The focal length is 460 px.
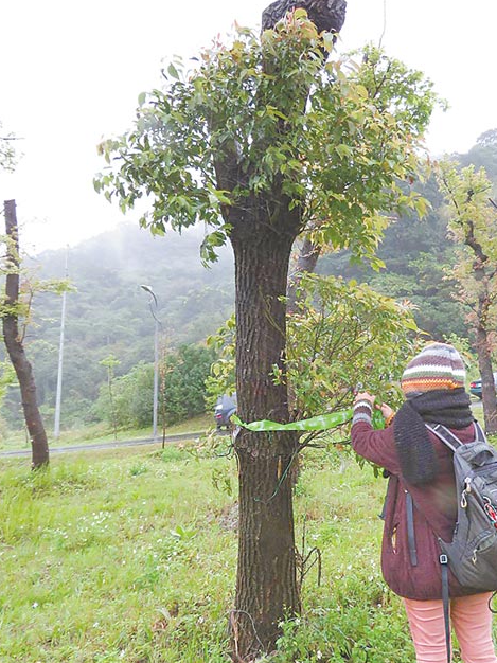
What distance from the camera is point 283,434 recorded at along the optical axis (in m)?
2.54

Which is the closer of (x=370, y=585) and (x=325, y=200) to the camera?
(x=325, y=200)

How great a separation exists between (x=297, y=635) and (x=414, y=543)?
3.72 feet

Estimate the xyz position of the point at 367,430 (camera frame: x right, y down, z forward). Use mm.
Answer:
(534, 441, 2022)

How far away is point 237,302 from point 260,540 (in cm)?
135

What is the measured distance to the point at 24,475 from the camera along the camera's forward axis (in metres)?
8.03

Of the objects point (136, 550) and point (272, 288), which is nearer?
point (272, 288)

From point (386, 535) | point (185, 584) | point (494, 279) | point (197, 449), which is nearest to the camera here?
point (386, 535)

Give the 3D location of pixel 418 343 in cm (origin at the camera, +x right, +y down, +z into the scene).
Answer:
(100, 7, 263)

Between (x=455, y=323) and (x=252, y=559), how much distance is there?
95.0 feet

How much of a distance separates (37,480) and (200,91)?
7.48 m

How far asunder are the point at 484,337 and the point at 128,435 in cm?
1684

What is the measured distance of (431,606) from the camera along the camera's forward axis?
1.77 metres

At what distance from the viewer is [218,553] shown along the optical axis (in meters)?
4.45

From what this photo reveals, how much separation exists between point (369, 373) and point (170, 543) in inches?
134

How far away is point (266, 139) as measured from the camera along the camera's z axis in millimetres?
2298

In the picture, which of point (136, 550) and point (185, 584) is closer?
point (185, 584)

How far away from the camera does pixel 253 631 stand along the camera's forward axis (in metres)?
2.59

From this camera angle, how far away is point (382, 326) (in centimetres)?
246

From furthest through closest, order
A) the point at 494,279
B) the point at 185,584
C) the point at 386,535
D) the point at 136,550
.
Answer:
the point at 494,279 > the point at 136,550 > the point at 185,584 > the point at 386,535

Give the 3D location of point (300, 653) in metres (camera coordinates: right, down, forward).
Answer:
(0.28, 1.71, 2.45)

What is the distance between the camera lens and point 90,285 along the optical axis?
6296cm

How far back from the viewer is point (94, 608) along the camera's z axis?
378cm
